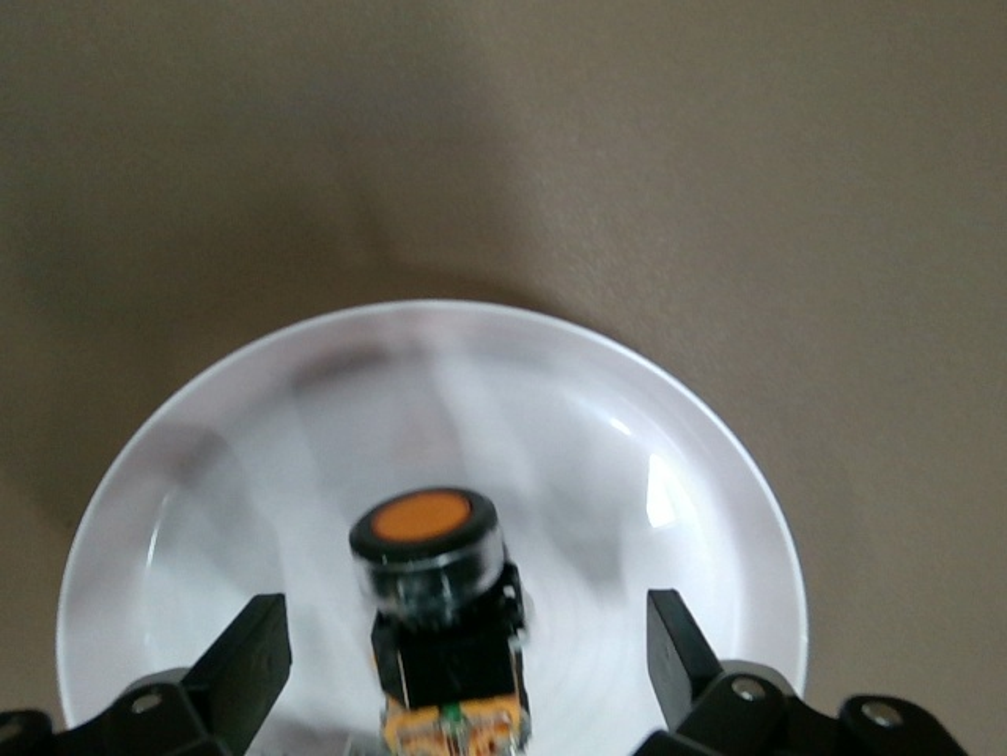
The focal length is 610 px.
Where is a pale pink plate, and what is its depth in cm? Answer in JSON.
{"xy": [663, 424], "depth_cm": 15.0}
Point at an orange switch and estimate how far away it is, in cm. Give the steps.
Pixel: (435, 591)
Edges: (370, 638), (523, 612)
Span in pixels = √((523 − 370)² + (638 − 612)²) = 155 px
Physical span ≈ 3.5 cm
Distance from the camera = focal length × physical span / span in pixels = 610 × 3.5 / 155 = 13.8 cm
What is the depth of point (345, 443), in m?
0.151
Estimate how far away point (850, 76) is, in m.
0.147
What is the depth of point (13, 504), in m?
0.155
